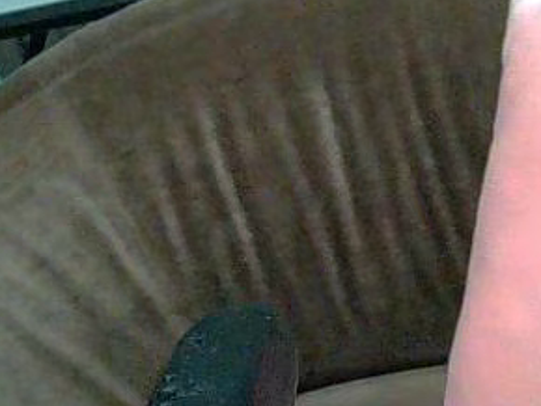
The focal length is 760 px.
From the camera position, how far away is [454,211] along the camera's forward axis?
25.95 inches

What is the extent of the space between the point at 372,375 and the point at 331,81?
0.285 metres

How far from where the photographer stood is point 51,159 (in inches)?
26.54

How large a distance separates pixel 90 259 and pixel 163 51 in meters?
0.196

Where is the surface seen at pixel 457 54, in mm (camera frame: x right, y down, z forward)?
(160, -125, 645)

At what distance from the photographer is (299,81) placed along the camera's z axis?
681 millimetres

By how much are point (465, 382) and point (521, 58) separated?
0.222 meters

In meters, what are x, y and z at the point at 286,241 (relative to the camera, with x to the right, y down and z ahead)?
(0.015, 0.035, 0.688)

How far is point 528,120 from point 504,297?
4.60 inches

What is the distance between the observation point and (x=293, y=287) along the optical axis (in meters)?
0.696

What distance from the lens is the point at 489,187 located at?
51.2 centimetres

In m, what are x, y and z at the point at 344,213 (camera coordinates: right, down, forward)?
(0.067, 0.010, 0.679)

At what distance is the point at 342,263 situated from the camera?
2.256ft

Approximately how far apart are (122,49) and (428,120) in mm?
280

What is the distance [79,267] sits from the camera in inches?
26.02

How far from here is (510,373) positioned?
18.64 inches

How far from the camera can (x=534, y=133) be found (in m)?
0.480

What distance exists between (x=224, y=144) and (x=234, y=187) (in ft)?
0.125
